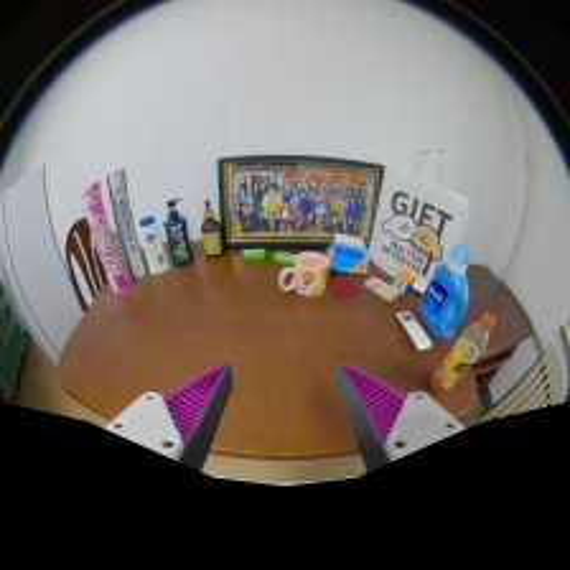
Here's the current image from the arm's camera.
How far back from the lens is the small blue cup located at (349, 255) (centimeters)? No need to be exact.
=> It's about 73 centimeters away.
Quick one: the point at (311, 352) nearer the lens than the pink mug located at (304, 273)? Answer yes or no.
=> yes
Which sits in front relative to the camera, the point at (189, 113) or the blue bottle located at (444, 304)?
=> I'd say the blue bottle located at (444, 304).
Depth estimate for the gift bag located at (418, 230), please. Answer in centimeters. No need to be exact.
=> Estimated at 59 centimeters.
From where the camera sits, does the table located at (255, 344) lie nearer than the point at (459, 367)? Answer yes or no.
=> no
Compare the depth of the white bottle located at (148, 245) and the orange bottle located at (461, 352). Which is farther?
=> The white bottle sits farther back.
